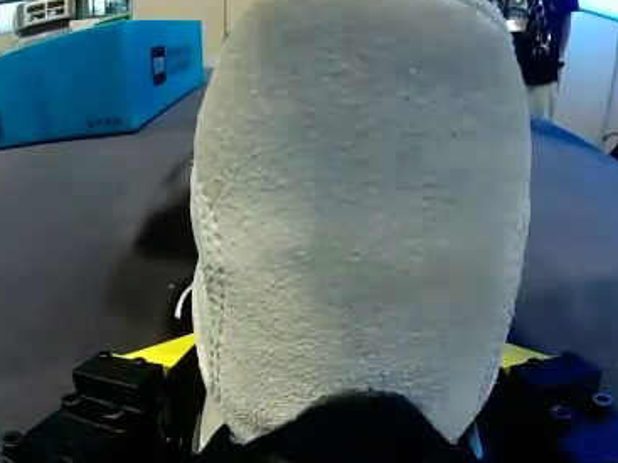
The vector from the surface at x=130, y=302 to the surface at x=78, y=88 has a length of 34.8 cm.
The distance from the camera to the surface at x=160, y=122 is 43.2 cm.
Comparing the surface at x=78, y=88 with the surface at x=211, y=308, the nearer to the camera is the surface at x=211, y=308.
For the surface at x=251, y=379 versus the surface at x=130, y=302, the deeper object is the surface at x=130, y=302.
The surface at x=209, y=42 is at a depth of 218.2 cm.
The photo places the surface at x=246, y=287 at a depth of 6.2 cm.
